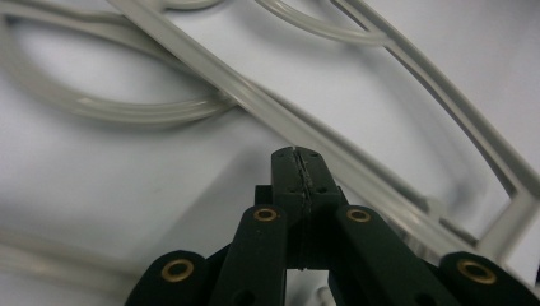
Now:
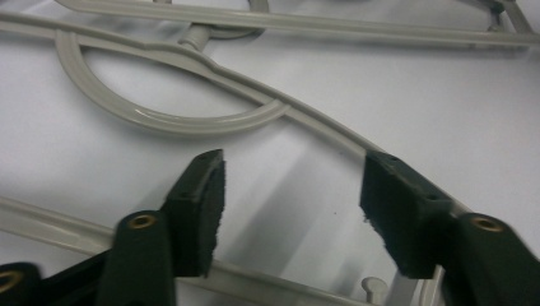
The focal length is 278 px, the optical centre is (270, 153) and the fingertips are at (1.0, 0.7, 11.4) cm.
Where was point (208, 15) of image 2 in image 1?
out of view
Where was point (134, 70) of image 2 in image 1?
[73, 46]
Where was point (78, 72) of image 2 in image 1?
[9, 55]
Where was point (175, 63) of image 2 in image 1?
[118, 37]
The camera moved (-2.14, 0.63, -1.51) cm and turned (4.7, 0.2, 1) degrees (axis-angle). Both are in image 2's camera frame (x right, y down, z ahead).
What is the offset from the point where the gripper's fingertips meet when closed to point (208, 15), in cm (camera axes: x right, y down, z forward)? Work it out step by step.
Match in image 1: out of view, so can't triangulate
Depth by eye ≈ 16.2 cm
Right of the camera = (x − centre x) × depth ÷ focal length = (208 − 270) × 16.2 ÷ 278 = -3.6 cm
Down from the camera = (y − centre y) × depth ÷ focal length = (15 − 153) × 16.2 ÷ 278 = -8.0 cm
Offset = (right, down, depth) − fingertips = (-3.6, -8.0, 16.2) − (1.0, 0.7, 11.4) = (-4.6, -8.7, 4.8) cm
Between the fingers? no
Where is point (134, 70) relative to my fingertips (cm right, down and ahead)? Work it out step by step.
Match in image 1: (73, 46)
Lens distortion: small
Without the rotation = (73, 46) rotated by (-4.7, -0.2, -1) degrees = (75, 75)
Shift in x = 75 − 134 = -59 px
Pixels from centre = 75 − 270 = -195 px
Depth = (focal length × move right − pixels from centre × move ahead) ÷ shift = (278 × (-2.14) − (-195) × (-1.51)) ÷ (-59) = (-594.92 − 294.45) ÷ (-59) = -889.37 ÷ (-59) = 15.1 cm
Right of the camera = (x − centre x) × depth ÷ focal length = (134 − 270) × 15.1 ÷ 278 = -7.4 cm
Down from the camera = (y − centre y) × depth ÷ focal length = (70 − 153) × 15.1 ÷ 278 = -4.5 cm
Offset = (right, down, depth) − fingertips = (-7.4, -4.5, 15.1) − (1.0, 0.7, 11.4) = (-8.4, -5.2, 3.7) cm
Between the fingers? no
